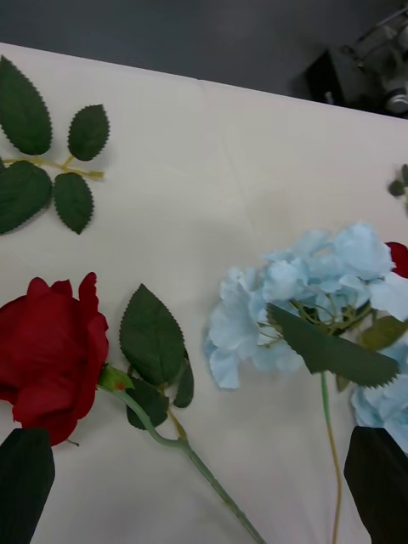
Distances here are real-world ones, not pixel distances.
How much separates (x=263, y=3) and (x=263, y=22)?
0.176m

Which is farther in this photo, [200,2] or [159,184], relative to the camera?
[200,2]

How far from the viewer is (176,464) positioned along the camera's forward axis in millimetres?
243

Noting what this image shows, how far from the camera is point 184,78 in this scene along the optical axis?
1.169ft

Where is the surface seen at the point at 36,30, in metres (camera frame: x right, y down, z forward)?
(-0.592, -0.866, 1.176)

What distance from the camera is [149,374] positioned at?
0.234 m

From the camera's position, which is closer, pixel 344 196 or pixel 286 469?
pixel 286 469

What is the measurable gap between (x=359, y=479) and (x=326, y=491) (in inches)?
10.74

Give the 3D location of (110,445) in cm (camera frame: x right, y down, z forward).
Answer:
(-6.1, 11.7, 22.3)

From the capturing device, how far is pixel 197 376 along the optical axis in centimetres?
27.2

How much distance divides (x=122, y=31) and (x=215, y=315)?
1578 mm

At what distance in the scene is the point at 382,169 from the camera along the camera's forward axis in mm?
563

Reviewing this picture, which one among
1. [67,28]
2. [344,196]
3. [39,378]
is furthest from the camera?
[67,28]

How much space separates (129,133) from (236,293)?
6.89 inches

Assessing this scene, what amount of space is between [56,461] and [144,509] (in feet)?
0.228

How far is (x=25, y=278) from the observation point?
22.2 centimetres

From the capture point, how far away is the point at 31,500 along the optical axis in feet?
0.291

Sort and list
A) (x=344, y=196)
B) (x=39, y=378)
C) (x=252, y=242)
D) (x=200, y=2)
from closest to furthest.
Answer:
(x=39, y=378)
(x=252, y=242)
(x=344, y=196)
(x=200, y=2)

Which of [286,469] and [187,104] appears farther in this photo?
[187,104]

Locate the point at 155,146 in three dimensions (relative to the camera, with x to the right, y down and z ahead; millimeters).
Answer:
(-44, -118, 312)

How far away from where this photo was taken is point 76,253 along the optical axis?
24.5cm

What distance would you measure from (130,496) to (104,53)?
153.7 cm

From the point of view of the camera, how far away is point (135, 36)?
1.427 meters
